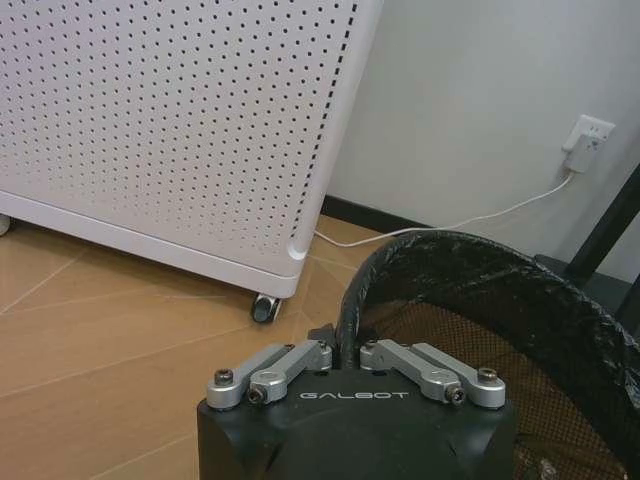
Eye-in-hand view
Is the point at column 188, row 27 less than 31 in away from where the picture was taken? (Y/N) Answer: Y
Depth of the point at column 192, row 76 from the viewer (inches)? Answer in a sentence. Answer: In camera coordinates, the point at column 192, row 76 has a depth of 19.5 in.
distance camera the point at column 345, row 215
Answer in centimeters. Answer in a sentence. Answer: The camera is separated from the point at column 345, row 215 by 106.9 cm.
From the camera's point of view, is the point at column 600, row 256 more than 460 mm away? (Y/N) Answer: Y
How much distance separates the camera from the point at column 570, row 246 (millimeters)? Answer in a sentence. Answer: Relative to the camera, the point at column 570, row 246 sits at a depth of 1037 mm.
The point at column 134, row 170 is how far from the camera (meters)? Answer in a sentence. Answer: The range from the camera to the point at column 134, row 170 is 0.565 m.
